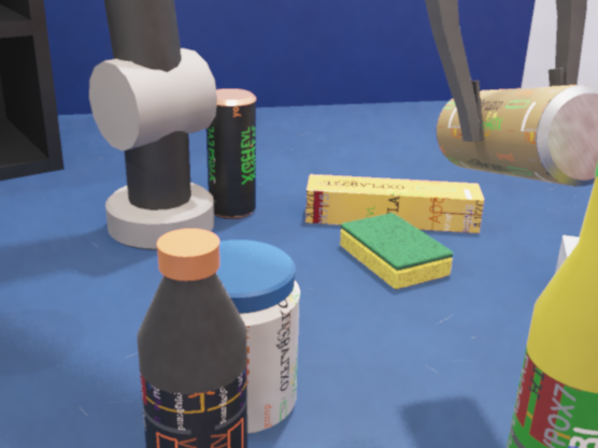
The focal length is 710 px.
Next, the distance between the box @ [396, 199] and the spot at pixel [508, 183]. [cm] 21.9
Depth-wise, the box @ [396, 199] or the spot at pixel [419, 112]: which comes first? box @ [396, 199]
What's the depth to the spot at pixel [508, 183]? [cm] 89.7
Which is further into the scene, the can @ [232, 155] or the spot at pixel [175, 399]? can @ [232, 155]
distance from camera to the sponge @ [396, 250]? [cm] 66.3
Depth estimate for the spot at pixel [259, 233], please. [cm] 74.7
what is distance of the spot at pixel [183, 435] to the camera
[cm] 36.0
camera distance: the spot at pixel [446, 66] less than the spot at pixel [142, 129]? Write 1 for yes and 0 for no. 1
